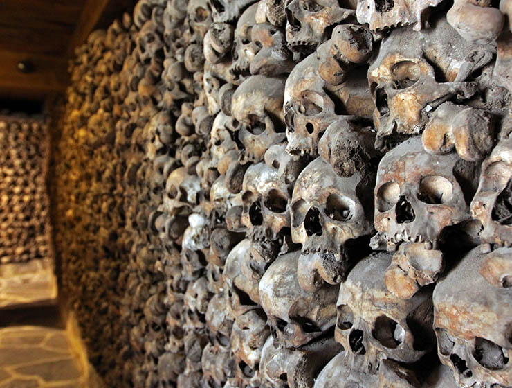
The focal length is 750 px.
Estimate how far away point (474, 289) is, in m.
0.84
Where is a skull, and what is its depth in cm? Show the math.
Location: (414, 80)
Endpoints: (376, 146), (448, 25)
Apparent size = √((448 − 376)² + (146 − 25)²) = 141 px
True size ≈ 17.0 cm
Distance = focal length × true size / apparent size = 750 × 17.0 / 141 = 90.4 cm
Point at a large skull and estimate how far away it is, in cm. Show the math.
Location: (476, 319)
Endpoints: (476, 386), (477, 247)
Apparent size = √((477 − 476)² + (386 − 247)²) = 139 px
True size ≈ 15.5 cm
Distance = focal length × true size / apparent size = 750 × 15.5 / 139 = 83.6 cm
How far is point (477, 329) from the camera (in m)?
0.83
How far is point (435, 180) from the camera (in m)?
0.90
